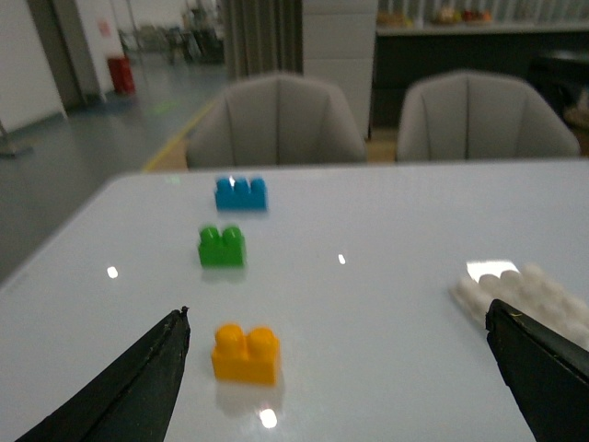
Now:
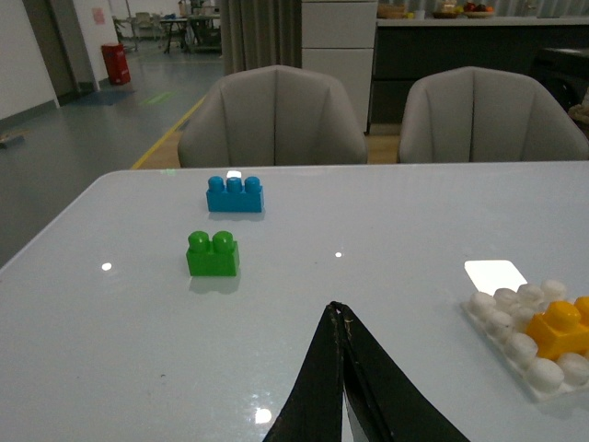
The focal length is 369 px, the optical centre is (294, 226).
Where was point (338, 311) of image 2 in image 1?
on the gripper
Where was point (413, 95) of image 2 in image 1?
[410, 101]
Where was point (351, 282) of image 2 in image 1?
[350, 272]
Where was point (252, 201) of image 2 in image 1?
[258, 201]
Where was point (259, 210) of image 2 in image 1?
[264, 209]
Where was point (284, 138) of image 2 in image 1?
[287, 143]
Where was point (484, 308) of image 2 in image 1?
[469, 292]
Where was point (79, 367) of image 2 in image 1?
[103, 348]
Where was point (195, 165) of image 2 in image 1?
[202, 169]
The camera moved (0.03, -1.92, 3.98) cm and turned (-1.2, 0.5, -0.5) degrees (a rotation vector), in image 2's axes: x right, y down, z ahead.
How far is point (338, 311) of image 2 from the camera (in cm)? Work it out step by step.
In image 1: it moves with the camera, so can't triangulate
Depth by eye ≈ 9.4 cm
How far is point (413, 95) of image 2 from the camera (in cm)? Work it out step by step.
In image 1: (410, 101)
Lens distortion: small
With the camera's turn undone = (410, 101) rotated by (1.2, -0.5, 0.5) degrees = (408, 94)
Parallax in x = 408 − 413 = -5 px, too small to triangulate
Depth by eye ≈ 91.8 cm
